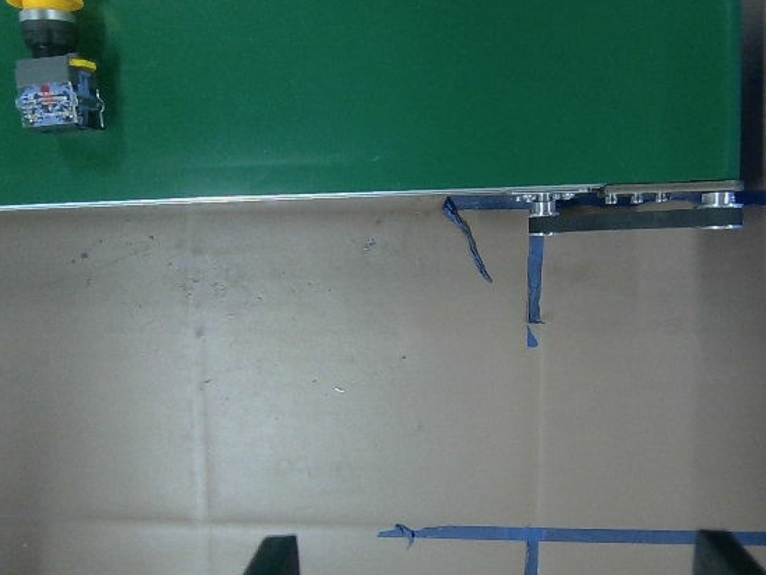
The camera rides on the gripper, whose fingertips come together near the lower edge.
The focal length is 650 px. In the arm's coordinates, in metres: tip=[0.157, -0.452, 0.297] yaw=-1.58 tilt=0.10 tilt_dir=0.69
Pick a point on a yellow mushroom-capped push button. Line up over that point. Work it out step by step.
Yellow mushroom-capped push button: pixel (18, 0)
Spot straight below the gripper: (492, 380)
Error right in the picture ≈ -0.274 m
Error up in the picture ≈ 0.241 m
Picture right, in the arm's axes = (cos(yaw), sin(yaw)) = (cos(-1.58), sin(-1.58)) = (-0.009, -1.000)
Picture up, in the arm's axes = (-sin(yaw), cos(yaw)) = (1.000, -0.009)
Move = error right × picture right + error up × picture up = -0.274 × (-0.009, -1.000) + 0.241 × (1.000, -0.009) = (0.243, 0.272) m
Target = tip + move = (0.157, -0.452) + (0.243, 0.272) = (0.400, -0.180) m
Length of the move = √(0.243² + 0.272²) = 0.365 m
Already lined up (within 0.02 m)? 0.365 ≥ 0.02, so no
